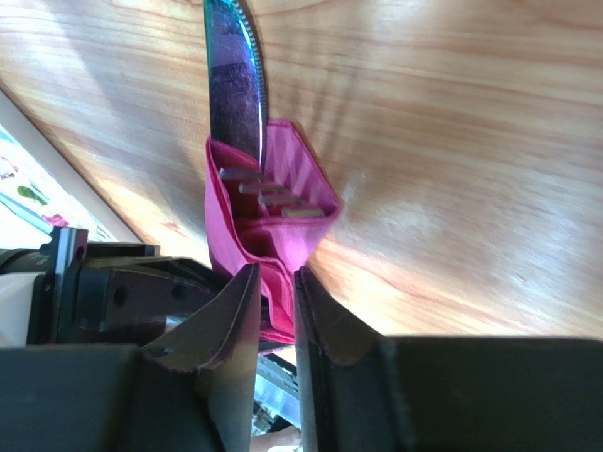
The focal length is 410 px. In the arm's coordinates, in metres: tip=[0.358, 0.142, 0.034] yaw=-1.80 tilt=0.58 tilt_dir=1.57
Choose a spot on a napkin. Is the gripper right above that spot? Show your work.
Napkin: at (297, 162)
Spot straight below the gripper: (281, 262)
Gap right in the image: about -0.002 m
Gap up in the image: about 0.041 m
Image right, in the arm's axes = (cos(yaw), sin(yaw)) = (cos(-1.80), sin(-1.80)) = (-0.227, -0.974)
Image up, in the arm's axes = (-sin(yaw), cos(yaw)) = (0.974, -0.227)
Move = gap right * image right + gap up * image up = -0.002 * (-0.227, -0.974) + 0.041 * (0.974, -0.227) = (0.040, -0.007) m
Goal = tip + move = (0.358, 0.142) + (0.040, -0.007) = (0.398, 0.135) m
Distance to move = sqrt(0.040^2 + (-0.007)^2) = 0.041 m
Lined up (within 0.02 m)? 0.041 >= 0.02, so no
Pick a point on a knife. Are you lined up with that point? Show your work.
Knife: at (237, 75)
Spot straight below the gripper: (281, 262)
Gap right in the image: about -0.022 m
Gap up in the image: about 0.065 m
Image right, in the arm's axes = (cos(yaw), sin(yaw)) = (cos(-1.80), sin(-1.80)) = (-0.227, -0.974)
Image up, in the arm's axes = (-sin(yaw), cos(yaw)) = (0.974, -0.227)
Move = gap right * image right + gap up * image up = -0.022 * (-0.227, -0.974) + 0.065 * (0.974, -0.227) = (0.068, 0.007) m
Goal = tip + move = (0.358, 0.142) + (0.068, 0.007) = (0.426, 0.149) m
Distance to move = sqrt(0.068^2 + 0.007^2) = 0.068 m
Lined up (within 0.02 m)? 0.068 >= 0.02, so no
